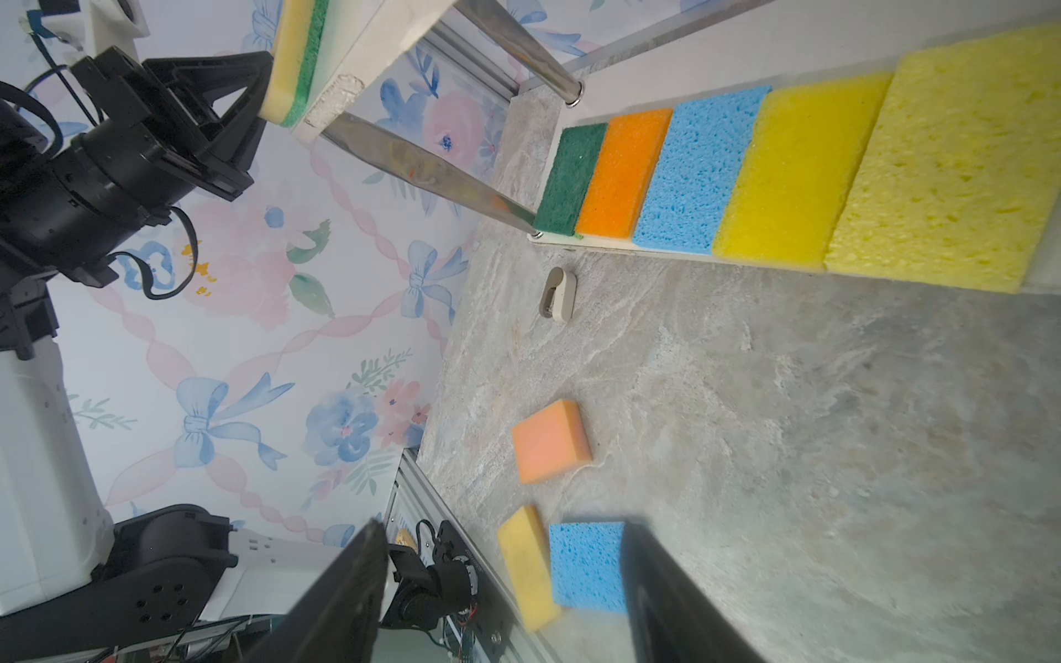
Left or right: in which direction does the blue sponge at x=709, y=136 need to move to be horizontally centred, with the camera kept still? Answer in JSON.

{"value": "left"}

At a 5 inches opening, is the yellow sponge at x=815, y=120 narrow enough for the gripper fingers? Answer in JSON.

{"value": true}

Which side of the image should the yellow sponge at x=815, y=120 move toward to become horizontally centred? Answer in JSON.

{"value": "left"}

